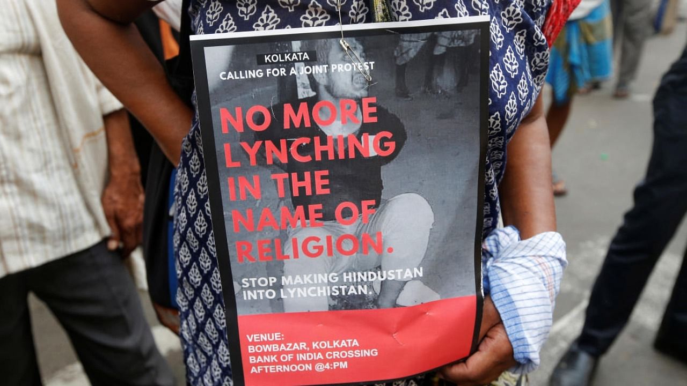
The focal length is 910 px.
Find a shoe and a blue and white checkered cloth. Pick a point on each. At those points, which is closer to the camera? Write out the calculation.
Shoe: at (574, 369), depth ~ 202.8 cm
Blue and white checkered cloth: at (524, 287), depth ~ 100.8 cm
Depths: 100.8 < 202.8
Closer: blue and white checkered cloth
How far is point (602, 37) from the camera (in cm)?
278.1
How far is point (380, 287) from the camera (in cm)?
96.3
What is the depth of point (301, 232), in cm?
94.3
